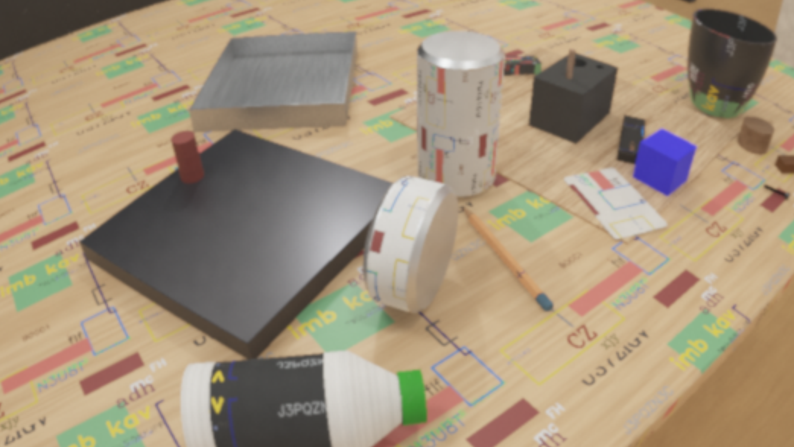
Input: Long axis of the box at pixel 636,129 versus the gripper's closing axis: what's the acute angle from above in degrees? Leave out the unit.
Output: 68
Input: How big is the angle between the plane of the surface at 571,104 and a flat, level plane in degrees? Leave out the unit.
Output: 90
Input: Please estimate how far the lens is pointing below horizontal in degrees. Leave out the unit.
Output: 39
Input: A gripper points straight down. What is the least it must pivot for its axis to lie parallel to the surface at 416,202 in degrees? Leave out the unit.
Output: 79
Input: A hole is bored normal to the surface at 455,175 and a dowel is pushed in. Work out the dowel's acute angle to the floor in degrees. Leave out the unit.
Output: 0
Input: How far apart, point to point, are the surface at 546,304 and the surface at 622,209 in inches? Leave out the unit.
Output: 5.4
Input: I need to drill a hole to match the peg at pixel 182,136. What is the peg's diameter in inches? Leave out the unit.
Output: 0.8
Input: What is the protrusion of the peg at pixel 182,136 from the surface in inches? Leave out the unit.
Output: 1.6
